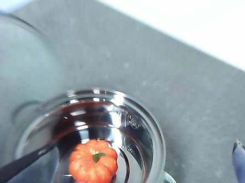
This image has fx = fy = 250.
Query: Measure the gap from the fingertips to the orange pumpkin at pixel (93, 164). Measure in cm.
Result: 28.6 cm
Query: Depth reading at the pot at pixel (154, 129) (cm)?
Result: 41.8 cm
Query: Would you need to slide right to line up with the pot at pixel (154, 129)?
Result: yes
